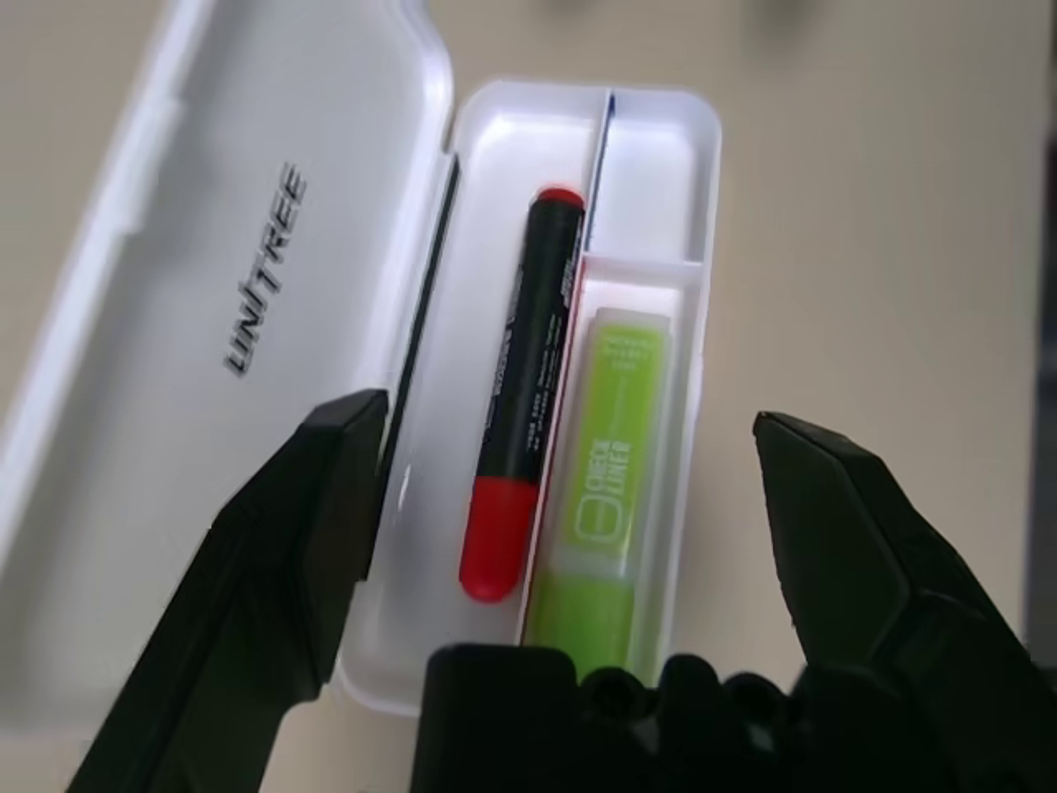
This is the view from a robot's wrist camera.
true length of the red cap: 0.034 metres
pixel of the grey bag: Not found
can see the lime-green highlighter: Yep
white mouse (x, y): Not found
